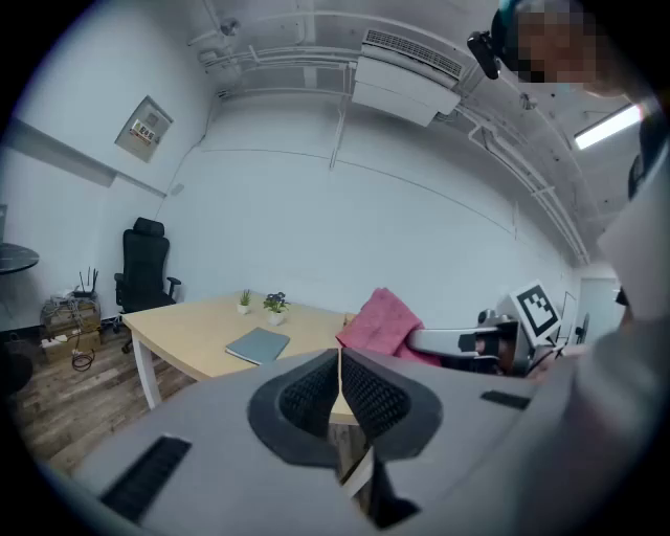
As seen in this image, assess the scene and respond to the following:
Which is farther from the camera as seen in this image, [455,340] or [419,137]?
[419,137]

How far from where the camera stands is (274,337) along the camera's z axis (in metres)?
0.575

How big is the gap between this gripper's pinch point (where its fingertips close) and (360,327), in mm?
78

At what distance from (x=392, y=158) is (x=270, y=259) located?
160.3 centimetres

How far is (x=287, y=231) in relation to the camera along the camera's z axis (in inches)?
54.07

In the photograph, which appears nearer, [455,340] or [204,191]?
[455,340]

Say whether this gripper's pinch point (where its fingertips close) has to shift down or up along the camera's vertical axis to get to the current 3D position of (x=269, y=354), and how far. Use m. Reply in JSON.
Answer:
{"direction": "down", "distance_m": 0.230}

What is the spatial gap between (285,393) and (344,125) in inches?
85.33

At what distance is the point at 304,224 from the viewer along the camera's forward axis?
4.523 ft

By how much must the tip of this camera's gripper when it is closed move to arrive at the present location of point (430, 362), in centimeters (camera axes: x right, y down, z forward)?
(10.1, 5.7, 3.8)

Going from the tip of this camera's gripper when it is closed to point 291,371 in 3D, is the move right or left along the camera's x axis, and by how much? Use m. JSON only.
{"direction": "left", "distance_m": 0.031}

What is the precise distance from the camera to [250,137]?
1.423 m

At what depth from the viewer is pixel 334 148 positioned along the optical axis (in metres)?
1.397

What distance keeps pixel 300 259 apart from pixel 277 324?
0.726 m

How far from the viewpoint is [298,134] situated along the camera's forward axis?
4.674 ft

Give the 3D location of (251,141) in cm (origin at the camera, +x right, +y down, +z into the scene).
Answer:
(-96.5, -145.0, 142.0)

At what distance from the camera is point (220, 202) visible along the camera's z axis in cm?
138.2

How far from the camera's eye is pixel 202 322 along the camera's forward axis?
1.641 feet

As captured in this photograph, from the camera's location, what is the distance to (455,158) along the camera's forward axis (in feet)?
4.760

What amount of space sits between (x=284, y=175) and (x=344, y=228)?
82.3 centimetres

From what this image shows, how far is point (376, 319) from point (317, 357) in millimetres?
109

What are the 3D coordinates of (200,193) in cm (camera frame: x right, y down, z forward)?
(-153.8, -84.3, 138.3)

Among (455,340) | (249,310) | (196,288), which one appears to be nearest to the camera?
(455,340)

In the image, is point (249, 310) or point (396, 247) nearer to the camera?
point (249, 310)

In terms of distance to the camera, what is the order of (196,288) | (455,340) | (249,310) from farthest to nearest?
(196,288)
(249,310)
(455,340)

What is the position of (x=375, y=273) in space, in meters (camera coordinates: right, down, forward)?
(0.355, 0.063, 1.364)

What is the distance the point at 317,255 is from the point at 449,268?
1308mm
